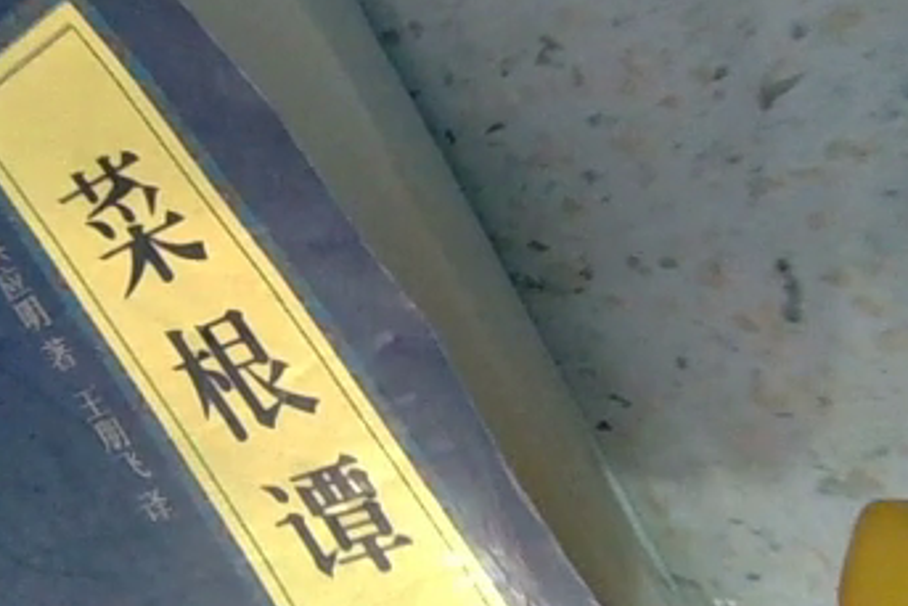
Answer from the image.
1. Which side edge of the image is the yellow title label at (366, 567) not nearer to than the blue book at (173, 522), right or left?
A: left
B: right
A: left
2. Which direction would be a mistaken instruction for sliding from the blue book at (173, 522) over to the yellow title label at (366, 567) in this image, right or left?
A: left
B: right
A: left
